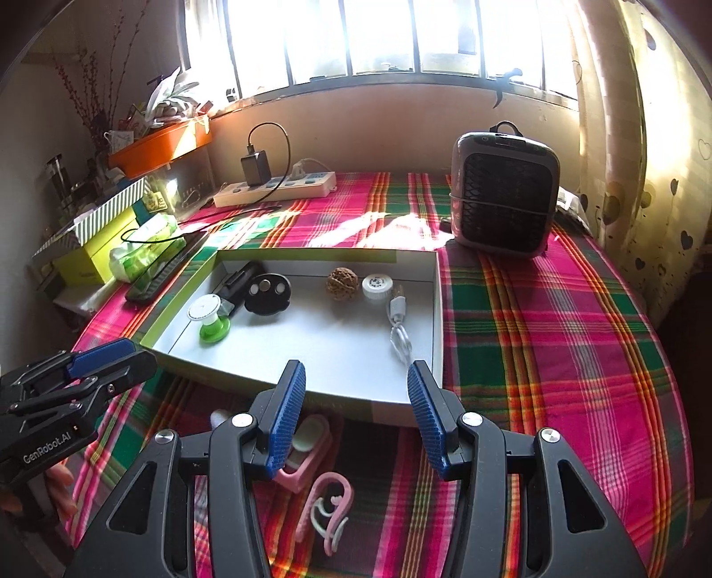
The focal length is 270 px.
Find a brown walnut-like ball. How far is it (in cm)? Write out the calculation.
Position in the image: (342, 283)
Edge pixels: (342, 267), (342, 300)
Span in the image = 300 - 267 = 33 px
Real span ≈ 2.9 cm
Distance from the camera = focal length × real span / span in the image = 270 × 2.9 / 33 = 23.7 cm
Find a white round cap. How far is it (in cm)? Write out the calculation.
Position in the image: (377, 286)
Edge pixels: (377, 273), (377, 304)
Span in the image = 304 - 273 = 31 px
Real span ≈ 2.8 cm
Distance from the camera = focal length × real span / span in the image = 270 × 2.8 / 31 = 24.4 cm
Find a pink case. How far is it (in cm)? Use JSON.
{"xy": [307, 449], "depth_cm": 13.5}
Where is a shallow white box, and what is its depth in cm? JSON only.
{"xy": [311, 255], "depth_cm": 26.6}
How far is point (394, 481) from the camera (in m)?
0.135
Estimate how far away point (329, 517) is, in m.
0.112
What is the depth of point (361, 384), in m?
0.186
